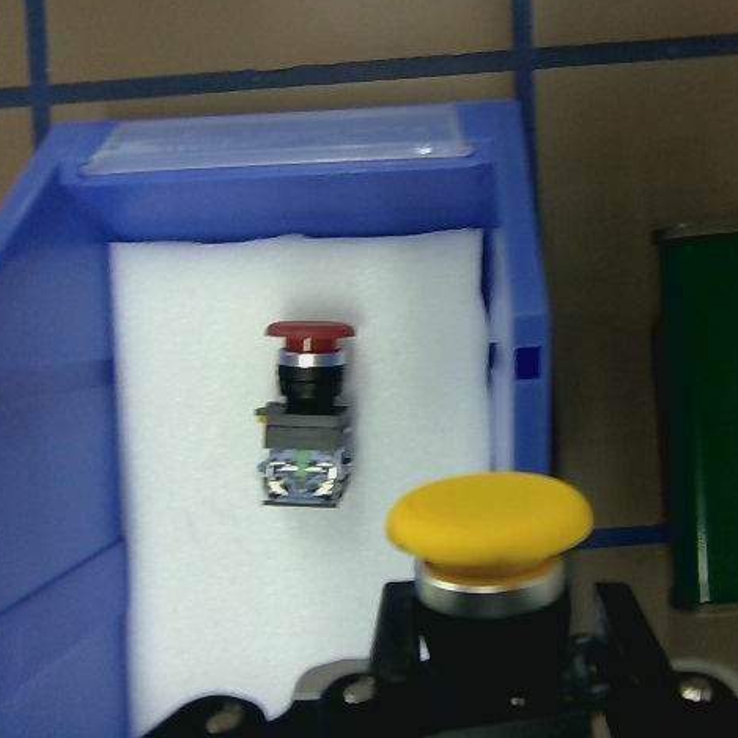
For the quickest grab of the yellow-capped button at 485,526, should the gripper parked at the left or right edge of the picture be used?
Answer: Right.
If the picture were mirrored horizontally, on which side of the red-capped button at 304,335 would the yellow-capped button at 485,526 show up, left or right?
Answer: Left.
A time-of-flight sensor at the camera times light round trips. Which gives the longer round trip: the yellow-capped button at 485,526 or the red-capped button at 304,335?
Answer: The red-capped button.
